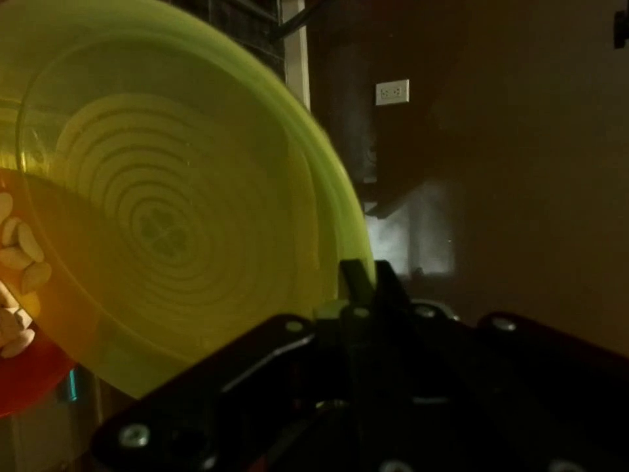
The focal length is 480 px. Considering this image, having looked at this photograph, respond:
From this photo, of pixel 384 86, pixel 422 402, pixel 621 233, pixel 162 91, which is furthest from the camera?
pixel 384 86

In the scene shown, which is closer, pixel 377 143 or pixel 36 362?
pixel 36 362

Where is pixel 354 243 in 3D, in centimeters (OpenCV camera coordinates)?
(1.4, 0.3, 17.2)

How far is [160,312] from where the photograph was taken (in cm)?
23.8

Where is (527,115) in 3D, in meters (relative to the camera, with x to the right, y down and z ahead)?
(0.572, -0.325, 1.349)

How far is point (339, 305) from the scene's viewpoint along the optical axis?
14.5cm

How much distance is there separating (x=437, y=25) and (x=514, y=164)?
466 mm

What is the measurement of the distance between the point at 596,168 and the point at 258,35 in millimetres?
1059

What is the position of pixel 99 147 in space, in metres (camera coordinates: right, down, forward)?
(-0.092, -0.038, 0.200)

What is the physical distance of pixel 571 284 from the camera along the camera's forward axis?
133.2cm

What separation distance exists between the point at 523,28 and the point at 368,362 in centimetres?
146.4

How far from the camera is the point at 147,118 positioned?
0.614ft

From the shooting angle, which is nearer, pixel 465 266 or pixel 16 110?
pixel 16 110

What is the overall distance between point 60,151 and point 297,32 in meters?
1.602

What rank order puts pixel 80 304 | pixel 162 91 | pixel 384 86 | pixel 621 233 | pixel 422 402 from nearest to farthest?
pixel 422 402 → pixel 162 91 → pixel 80 304 → pixel 621 233 → pixel 384 86

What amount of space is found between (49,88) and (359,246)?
0.135 meters

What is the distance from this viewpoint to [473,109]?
141.5cm

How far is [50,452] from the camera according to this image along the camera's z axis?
1.129ft

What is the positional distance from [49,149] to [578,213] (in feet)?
4.478

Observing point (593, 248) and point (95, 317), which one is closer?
point (95, 317)

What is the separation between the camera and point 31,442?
333 mm

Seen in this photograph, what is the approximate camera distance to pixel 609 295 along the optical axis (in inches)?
50.75

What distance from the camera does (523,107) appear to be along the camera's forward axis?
1350 millimetres
